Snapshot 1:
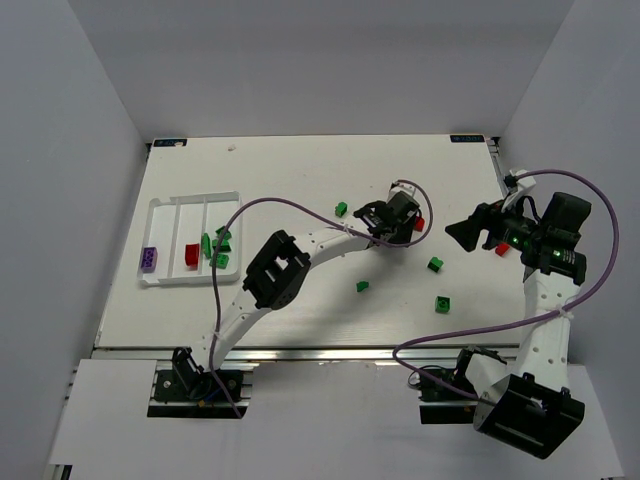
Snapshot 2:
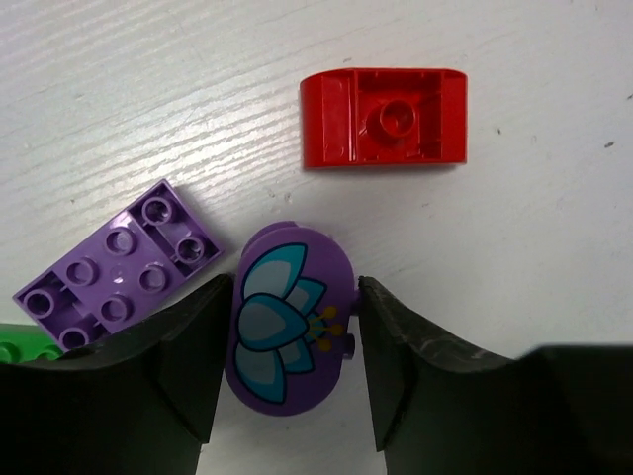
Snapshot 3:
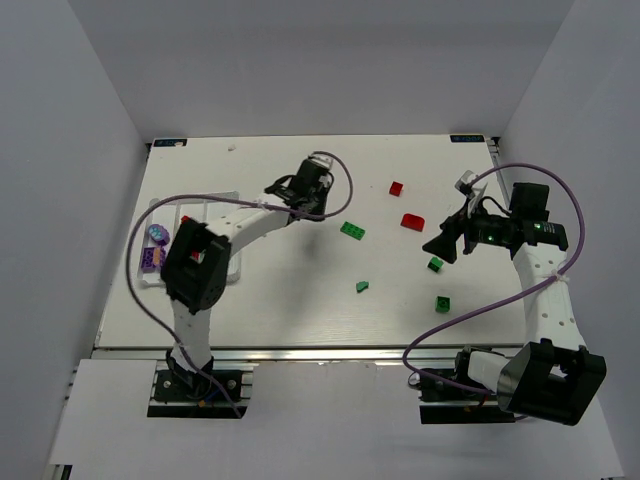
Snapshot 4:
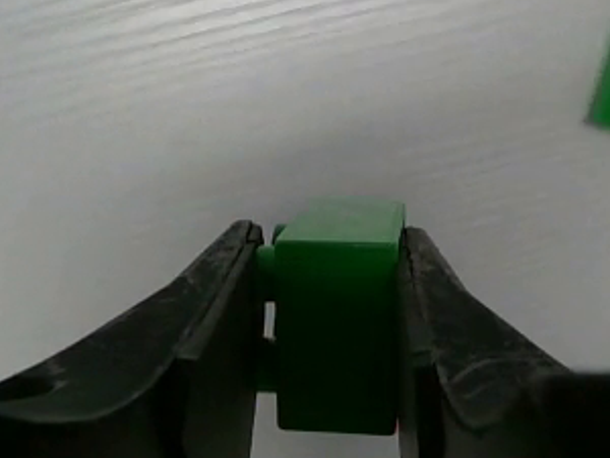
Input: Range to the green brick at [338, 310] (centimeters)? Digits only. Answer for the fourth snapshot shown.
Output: 12.7
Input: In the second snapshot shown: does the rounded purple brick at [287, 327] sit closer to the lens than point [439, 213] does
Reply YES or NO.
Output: YES
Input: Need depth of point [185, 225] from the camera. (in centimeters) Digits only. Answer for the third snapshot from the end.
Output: 13.4
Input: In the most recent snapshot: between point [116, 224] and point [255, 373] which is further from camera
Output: point [116, 224]
